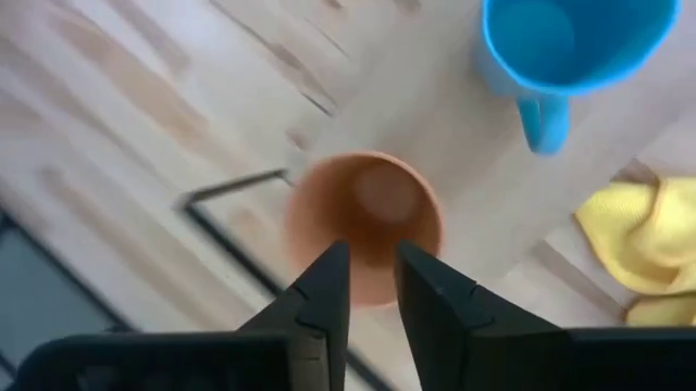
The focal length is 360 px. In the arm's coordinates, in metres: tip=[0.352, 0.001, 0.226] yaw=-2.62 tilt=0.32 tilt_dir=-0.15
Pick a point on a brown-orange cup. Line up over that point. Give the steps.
Brown-orange cup: pixel (364, 218)
Where the gripper would land: (421, 173)
Offset right in the picture ~ -0.038 m
Offset up in the picture ~ -0.029 m
Picture right, in the arm's axes = (cos(yaw), sin(yaw)) = (cos(-2.62), sin(-2.62)) = (-0.867, -0.498)
Picture up, in the arm's axes = (-sin(yaw), cos(yaw)) = (0.498, -0.867)
Move = offset right * picture right + offset up * picture up = -0.038 * (-0.867, -0.498) + (-0.029) * (0.498, -0.867) = (0.019, 0.044) m
Goal = tip + move = (0.352, 0.001) + (0.019, 0.044) = (0.371, 0.045) m
Distance to move = sqrt(0.019**2 + 0.044**2) = 0.048 m
Lined up before the move (within 0.02 m)? 0.048 >= 0.02, so no
